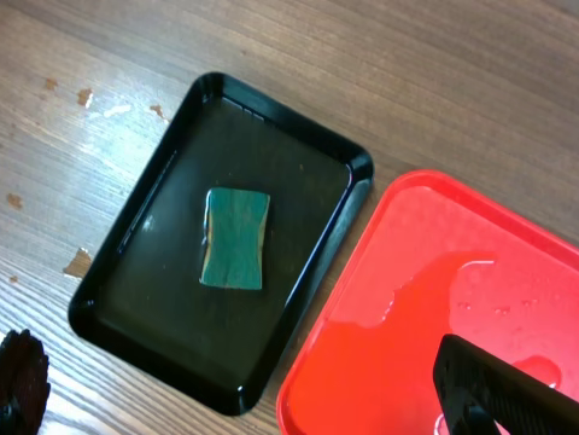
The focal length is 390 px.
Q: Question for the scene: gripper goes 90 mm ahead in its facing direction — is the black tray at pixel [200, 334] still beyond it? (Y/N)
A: Y.
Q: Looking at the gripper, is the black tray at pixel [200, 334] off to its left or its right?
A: Left.
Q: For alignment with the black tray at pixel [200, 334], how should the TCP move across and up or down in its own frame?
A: 39 mm left, 196 mm down.
